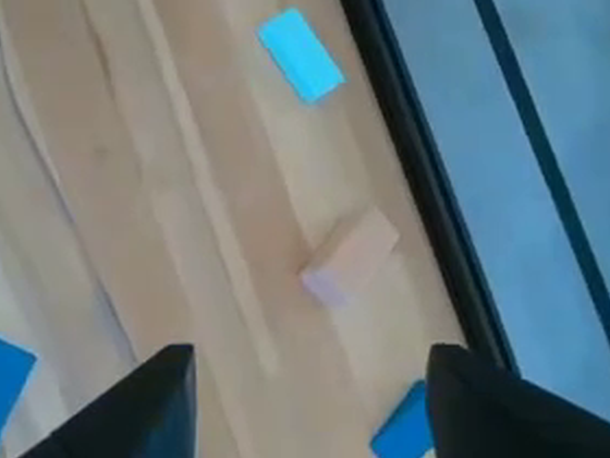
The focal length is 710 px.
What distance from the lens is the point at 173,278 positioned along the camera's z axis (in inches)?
16.26

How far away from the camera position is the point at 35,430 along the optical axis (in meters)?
0.35

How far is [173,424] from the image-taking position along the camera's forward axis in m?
0.09

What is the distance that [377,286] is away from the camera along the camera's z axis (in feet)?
1.61

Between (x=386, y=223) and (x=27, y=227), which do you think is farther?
(x=386, y=223)

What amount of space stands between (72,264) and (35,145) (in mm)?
71

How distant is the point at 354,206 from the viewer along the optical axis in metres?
0.50

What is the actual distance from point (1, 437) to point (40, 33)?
0.23 meters

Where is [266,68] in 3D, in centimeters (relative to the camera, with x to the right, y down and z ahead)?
(-2.8, -10.8, 48.4)

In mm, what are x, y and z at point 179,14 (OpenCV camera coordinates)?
(-83, -139, 457)

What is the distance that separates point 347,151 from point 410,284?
4.09 inches

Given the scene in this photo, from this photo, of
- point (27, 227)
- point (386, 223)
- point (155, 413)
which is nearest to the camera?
point (155, 413)

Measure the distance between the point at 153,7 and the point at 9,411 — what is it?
265mm

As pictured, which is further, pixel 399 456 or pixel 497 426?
pixel 399 456

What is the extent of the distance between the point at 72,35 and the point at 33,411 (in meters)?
0.22

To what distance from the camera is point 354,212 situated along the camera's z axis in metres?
0.49

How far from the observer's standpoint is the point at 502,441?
0.08 metres

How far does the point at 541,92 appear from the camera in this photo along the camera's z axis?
75.08 inches

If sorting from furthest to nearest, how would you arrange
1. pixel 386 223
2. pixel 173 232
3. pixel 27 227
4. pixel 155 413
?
1. pixel 386 223
2. pixel 173 232
3. pixel 27 227
4. pixel 155 413

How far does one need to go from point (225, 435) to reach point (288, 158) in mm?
186

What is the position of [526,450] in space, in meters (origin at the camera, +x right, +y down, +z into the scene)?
(0.023, 0.023, 0.075)

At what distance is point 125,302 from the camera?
1.293 feet

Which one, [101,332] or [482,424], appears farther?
[101,332]
